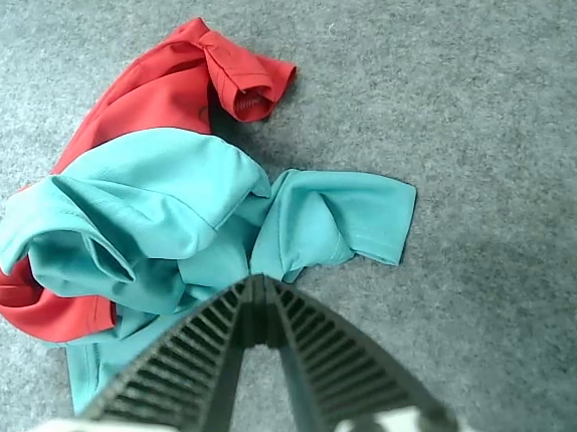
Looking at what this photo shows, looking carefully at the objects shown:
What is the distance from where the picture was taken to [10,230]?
23.3cm

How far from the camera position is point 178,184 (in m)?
0.26

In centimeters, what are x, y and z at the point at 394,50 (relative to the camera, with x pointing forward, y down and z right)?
(34.8, -12.7, 8.2)

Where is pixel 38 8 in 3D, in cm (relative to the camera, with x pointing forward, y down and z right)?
(45.1, -20.7, -24.9)

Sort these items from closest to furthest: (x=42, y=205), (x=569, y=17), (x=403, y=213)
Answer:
(x=42, y=205)
(x=403, y=213)
(x=569, y=17)

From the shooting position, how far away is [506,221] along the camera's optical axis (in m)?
0.29

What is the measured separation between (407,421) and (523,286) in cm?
23.0

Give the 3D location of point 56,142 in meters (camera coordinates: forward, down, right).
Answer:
(0.389, -0.063, -0.197)

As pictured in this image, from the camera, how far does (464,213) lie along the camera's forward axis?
0.29 meters

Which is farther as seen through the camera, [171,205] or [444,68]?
[444,68]

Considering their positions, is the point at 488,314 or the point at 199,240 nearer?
the point at 199,240

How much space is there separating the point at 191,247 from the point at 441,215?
0.16 metres

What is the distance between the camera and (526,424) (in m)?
0.25

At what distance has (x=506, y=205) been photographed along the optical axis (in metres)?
0.29

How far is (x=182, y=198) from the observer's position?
250 millimetres

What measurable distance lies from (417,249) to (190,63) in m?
0.20

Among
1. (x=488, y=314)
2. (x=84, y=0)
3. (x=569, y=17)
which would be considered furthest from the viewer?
(x=84, y=0)

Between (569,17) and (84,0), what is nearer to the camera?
(569,17)

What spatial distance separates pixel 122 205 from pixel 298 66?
19.2 cm

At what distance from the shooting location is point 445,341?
0.27 meters

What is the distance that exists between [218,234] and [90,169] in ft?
0.27

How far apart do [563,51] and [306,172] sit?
0.20m

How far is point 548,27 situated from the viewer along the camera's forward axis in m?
0.33
